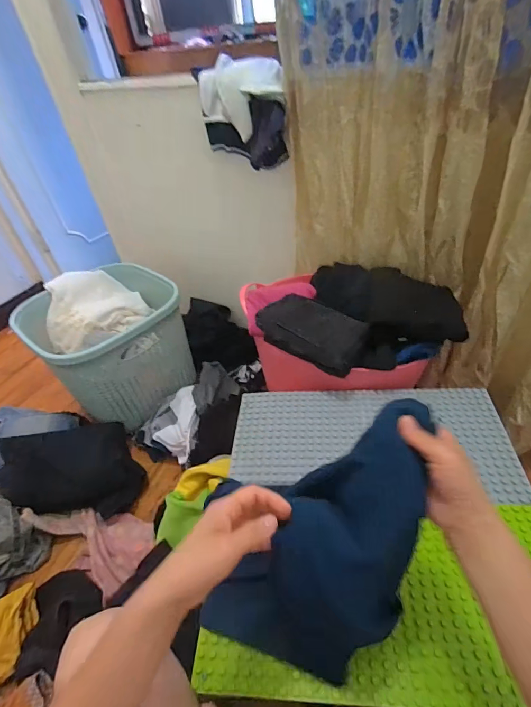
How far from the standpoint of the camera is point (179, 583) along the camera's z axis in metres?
0.301

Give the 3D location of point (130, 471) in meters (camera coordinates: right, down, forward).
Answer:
(-0.368, 0.326, 1.005)

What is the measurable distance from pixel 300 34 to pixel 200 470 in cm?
89.0

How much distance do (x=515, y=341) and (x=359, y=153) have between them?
21.82 inches

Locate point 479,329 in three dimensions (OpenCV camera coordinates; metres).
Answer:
(0.472, -0.049, 0.808)

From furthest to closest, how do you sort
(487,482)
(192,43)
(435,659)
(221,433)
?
(192,43) → (221,433) → (487,482) → (435,659)

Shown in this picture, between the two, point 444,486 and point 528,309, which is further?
point 528,309

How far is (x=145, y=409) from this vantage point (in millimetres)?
1099

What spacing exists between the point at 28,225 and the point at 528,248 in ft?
5.939

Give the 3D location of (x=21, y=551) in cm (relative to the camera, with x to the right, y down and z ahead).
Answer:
(-57.0, 46.9, 85.6)

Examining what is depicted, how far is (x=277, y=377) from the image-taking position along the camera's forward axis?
3.210 feet

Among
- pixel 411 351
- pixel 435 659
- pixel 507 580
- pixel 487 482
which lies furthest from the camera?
pixel 411 351

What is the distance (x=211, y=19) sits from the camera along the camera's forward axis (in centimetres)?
225.6

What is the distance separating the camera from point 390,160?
2.599 ft

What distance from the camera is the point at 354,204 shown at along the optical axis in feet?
2.923

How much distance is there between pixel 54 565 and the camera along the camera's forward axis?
0.862 metres

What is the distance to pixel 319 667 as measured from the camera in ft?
1.425

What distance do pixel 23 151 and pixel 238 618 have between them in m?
1.859

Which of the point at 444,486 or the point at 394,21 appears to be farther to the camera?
the point at 394,21

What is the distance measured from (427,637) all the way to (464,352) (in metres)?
0.608

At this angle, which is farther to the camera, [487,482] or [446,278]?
[446,278]

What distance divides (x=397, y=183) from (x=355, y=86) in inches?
7.78

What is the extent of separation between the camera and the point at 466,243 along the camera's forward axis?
755mm
